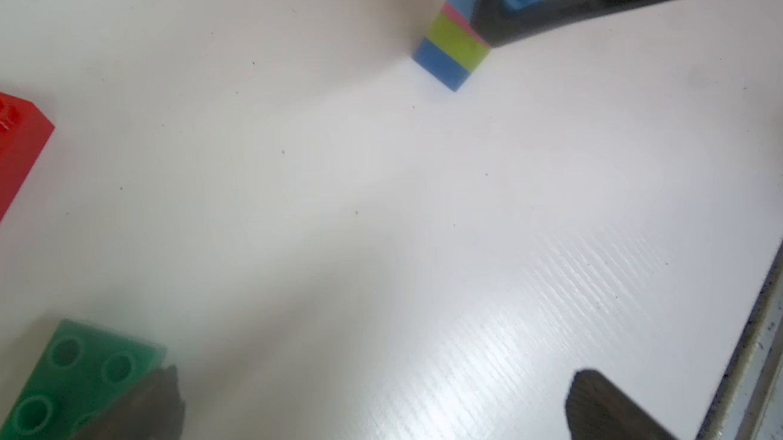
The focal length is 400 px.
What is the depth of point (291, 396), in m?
0.15
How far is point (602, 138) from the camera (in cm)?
25.0
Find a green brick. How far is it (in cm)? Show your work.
Position in the image: (450, 37)
Edge pixels: (432, 24), (481, 61)
Size in pixels = √((481 - 432)² + (61 - 24)²) = 61 px
Physical size ≈ 3.1 cm
Depth = focal length · physical size / size in pixels = 400 · 3.1 / 61 = 20.3 cm
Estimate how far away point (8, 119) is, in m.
0.14
